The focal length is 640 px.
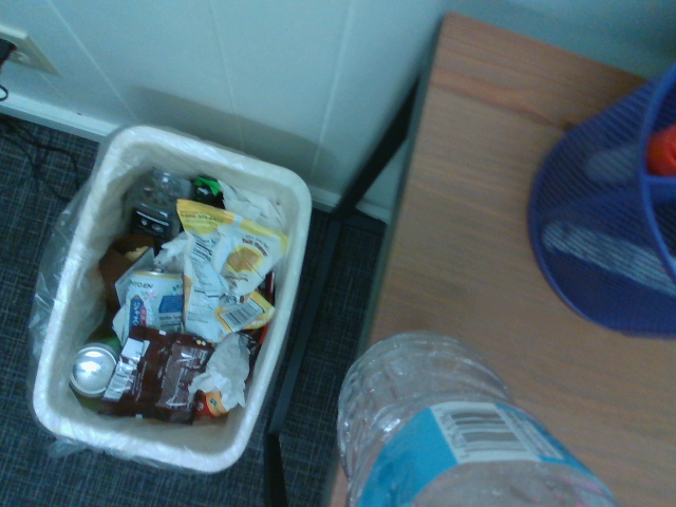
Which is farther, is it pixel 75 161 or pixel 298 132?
pixel 75 161

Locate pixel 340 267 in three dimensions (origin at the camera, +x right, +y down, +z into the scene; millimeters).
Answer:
(2, 34, 1052)

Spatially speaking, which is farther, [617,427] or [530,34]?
[530,34]

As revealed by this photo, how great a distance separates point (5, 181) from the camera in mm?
1001

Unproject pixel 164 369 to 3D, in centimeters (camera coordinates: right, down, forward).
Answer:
(-18.8, 13.1, 69.2)

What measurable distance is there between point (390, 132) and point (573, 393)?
0.832 ft

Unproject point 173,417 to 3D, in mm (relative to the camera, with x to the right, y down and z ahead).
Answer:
(-177, 183, 690)

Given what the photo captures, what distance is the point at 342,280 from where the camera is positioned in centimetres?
105.1

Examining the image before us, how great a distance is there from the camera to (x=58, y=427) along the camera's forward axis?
24.49 inches

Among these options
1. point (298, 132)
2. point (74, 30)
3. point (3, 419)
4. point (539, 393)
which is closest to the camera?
point (539, 393)

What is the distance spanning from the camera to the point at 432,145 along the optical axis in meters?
0.327

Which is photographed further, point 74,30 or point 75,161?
point 75,161

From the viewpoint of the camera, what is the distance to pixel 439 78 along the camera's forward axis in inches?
12.98

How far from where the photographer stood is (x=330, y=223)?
1.019m

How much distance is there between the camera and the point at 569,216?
0.287 metres

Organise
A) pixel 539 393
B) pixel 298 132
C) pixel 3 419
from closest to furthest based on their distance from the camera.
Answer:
pixel 539 393, pixel 298 132, pixel 3 419

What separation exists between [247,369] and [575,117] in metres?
0.474

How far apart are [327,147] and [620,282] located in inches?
19.99

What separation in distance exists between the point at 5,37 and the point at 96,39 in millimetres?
139

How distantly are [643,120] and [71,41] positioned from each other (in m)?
0.576

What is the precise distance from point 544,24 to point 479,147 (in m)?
0.104

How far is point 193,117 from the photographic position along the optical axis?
2.580ft

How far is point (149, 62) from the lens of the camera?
638 millimetres
